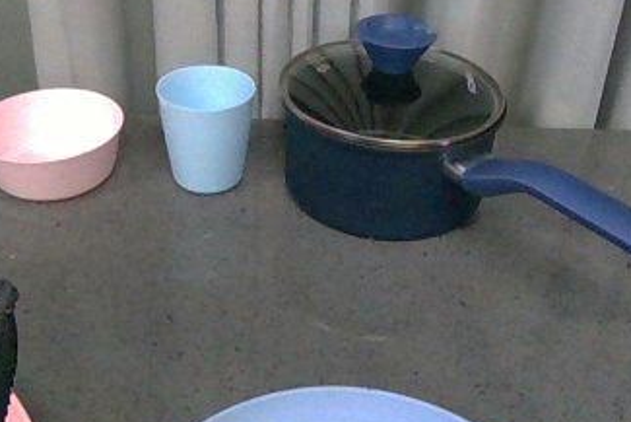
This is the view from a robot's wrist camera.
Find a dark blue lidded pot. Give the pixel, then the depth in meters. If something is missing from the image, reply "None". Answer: x=391, y=139, 0.51 meters
